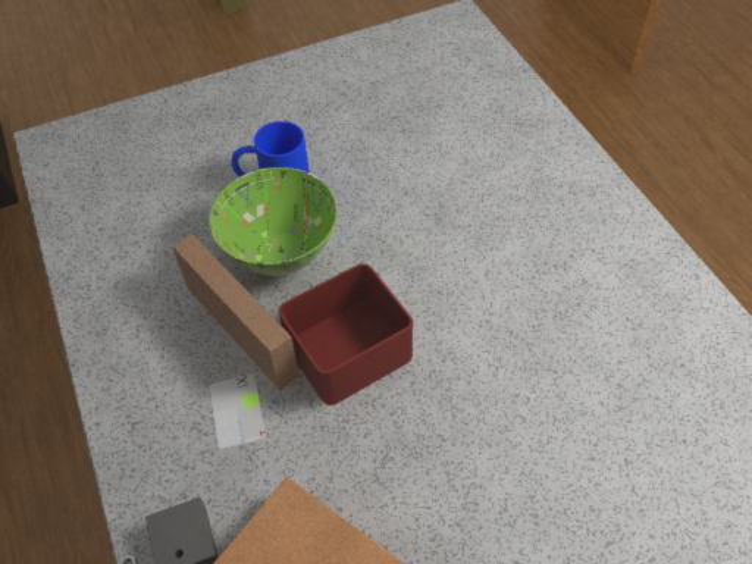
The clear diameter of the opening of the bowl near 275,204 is 15.5 cm.
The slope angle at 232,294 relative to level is 0 degrees.
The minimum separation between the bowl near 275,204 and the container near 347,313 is 4.0 cm.
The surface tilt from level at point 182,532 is 0 degrees.
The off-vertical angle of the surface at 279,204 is 31 degrees.
